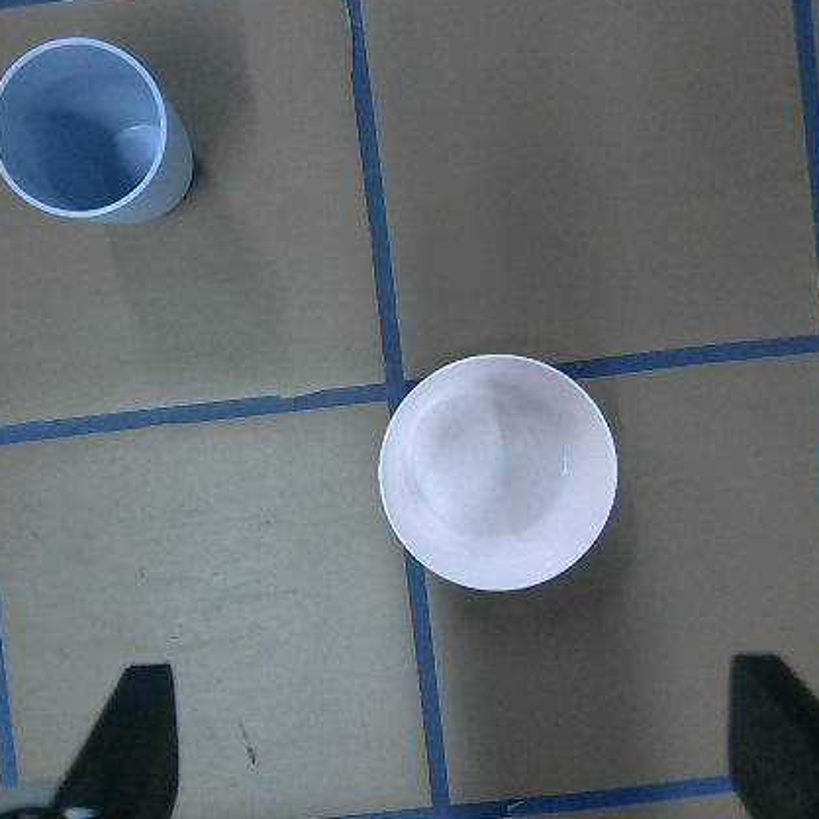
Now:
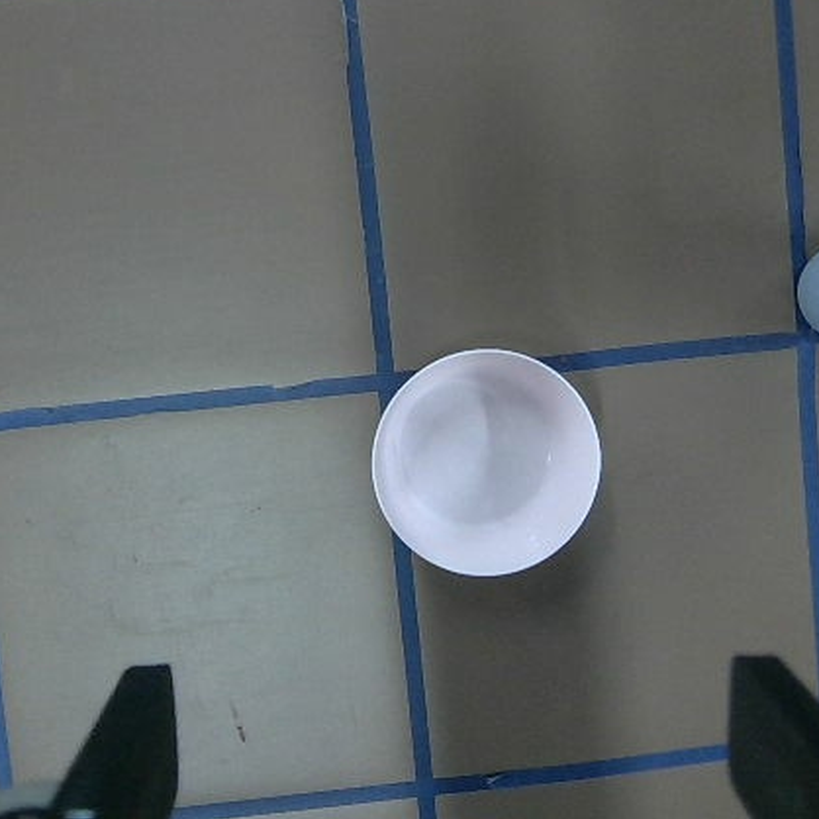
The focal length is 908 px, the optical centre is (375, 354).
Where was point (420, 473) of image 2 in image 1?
[432, 484]
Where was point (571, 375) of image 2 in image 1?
[587, 381]
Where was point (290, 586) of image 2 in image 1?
[301, 602]
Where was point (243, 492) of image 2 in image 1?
[252, 505]
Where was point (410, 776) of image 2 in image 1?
[426, 802]
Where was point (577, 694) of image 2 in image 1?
[600, 716]
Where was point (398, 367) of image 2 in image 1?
[408, 375]
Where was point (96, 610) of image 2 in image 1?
[104, 626]
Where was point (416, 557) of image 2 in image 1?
[428, 572]
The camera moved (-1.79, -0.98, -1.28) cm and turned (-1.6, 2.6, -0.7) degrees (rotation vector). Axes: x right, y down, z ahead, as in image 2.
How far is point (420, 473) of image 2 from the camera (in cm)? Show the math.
In image 1: (432, 484)
Lens distortion: small
With the camera's turn undone = (432, 484) rotated by (1.6, -2.6, 0.7) degrees = (389, 458)
Disparity in x = 389 − 420 = -31 px
Pixels from centre = 389 − 375 = 14 px
Depth = (focal length × move right − pixels from centre × move ahead) ÷ disparity = (908 × (-1.79) − 14 × (-1.28)) ÷ (-31) = (-1625.32 − (-17.92)) ÷ (-31) = -1607.4 ÷ (-31) = 51.9 cm
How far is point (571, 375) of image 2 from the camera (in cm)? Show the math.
In image 1: (587, 381)
Lens distortion: small
With the camera's turn undone = (587, 381) rotated by (1.6, -2.6, 0.7) degrees = (544, 358)
Disparity in x = 544 − 571 = -27 px
Pixels from centre = 544 − 375 = 169 px
Depth = (focal length × move right − pixels from centre × move ahead) ÷ disparity = (908 × (-1.79) − 169 × (-1.28)) ÷ (-27) = (-1625.32 − (-216.32)) ÷ (-27) = -1409 ÷ (-27) = 52.2 cm
